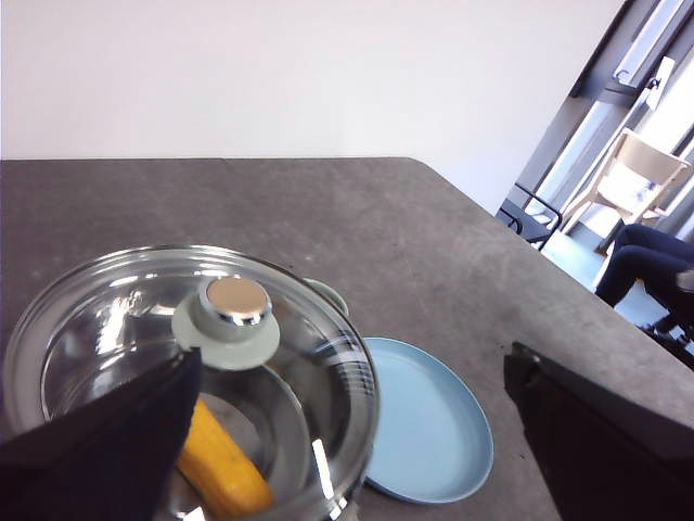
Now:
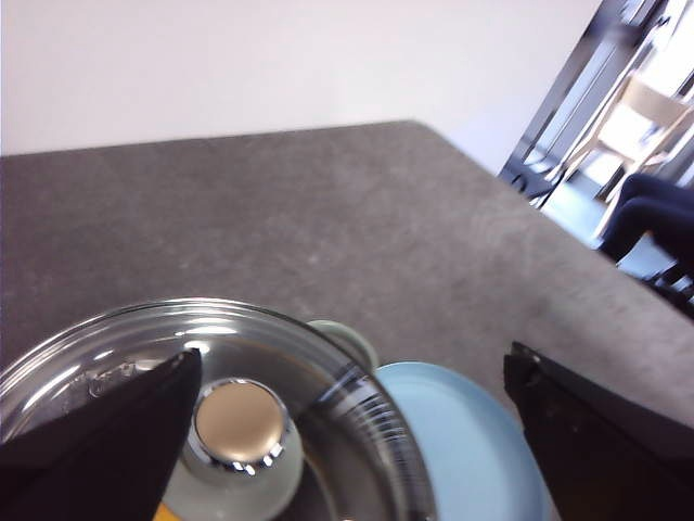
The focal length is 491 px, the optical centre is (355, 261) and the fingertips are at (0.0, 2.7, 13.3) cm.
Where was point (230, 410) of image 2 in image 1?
[231, 293]
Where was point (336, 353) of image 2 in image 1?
[315, 298]
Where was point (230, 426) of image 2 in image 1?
[230, 300]
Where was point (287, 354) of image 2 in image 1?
[275, 297]
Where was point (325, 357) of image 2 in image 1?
[307, 302]
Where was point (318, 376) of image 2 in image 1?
[297, 315]
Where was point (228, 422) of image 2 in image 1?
[229, 298]
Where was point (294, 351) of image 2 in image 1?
[280, 295]
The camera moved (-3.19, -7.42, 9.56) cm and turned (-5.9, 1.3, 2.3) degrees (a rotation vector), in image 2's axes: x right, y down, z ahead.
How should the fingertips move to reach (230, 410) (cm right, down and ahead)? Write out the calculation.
Same point in image 1: (231, 293)
Lens distortion: small
Corrected for the turn = (231, 293) rotated by (5.9, -1.3, -2.3) degrees = (220, 248)
Shift in y = 248 - 410 = -162 px
Pixels from centre = 248 - 261 = -13 px
Depth = (focal length * move down - pixels from centre * move ahead) / shift = (491 * (-7.42) - (-13) * 9.56) / (-162) = (-3643.22 - (-124.28)) / (-162) = -3518.94 / (-162) = 21.7 cm
Right of the camera = (x - centre x) * depth / focal length = (230 - 355) * 21.7 / 491 = -5.5 cm
Down from the camera = (y - centre y) * depth / focal length = (410 - 261) * 21.7 / 491 = 6.6 cm
Offset = (right, down, depth) - fingertips = (-5.5, 6.6, 21.7) - (0.0, 2.7, 13.3) = (-5.5, 3.9, 8.4) cm
Is that point where the fingertips would close? no
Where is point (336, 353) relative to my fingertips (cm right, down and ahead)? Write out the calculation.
Same point in image 1: (315, 298)
Lens distortion: small
Corrected for the turn = (315, 298) rotated by (5.9, -1.3, -2.3) degrees = (304, 249)
Shift in y = 249 - 353 = -104 px
Pixels from centre = 249 - 261 = -12 px
Depth = (focal length * move down - pixels from centre * move ahead) / shift = (491 * (-7.42) - (-12) * 9.56) / (-104) = (-3643.22 - (-114.72)) / (-104) = -3528.5 / (-104) = 33.9 cm
Right of the camera = (x - centre x) * depth / focal length = (336 - 355) * 33.9 / 491 = -1.3 cm
Down from the camera = (y - centre y) * depth / focal length = (353 - 261) * 33.9 / 491 = 6.4 cm
Offset = (right, down, depth) - fingertips = (-1.3, 6.4, 33.9) - (0.0, 2.7, 13.3) = (-1.3, 3.7, 20.6) cm
Is that point where the fingertips would close? no
